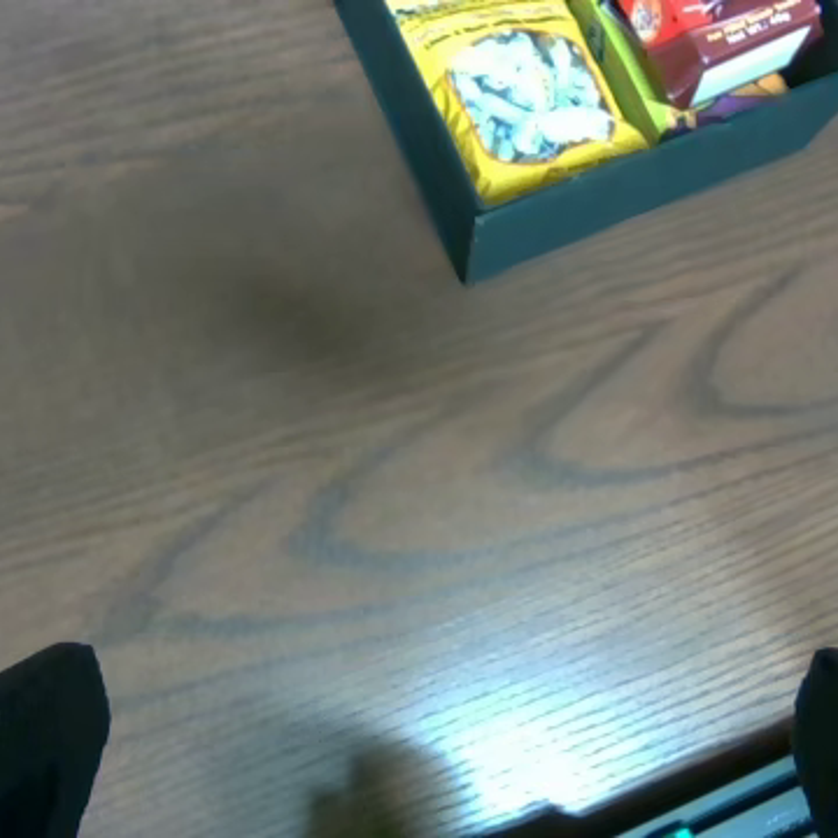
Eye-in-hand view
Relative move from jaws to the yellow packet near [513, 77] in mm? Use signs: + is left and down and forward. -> -34, -61, 338
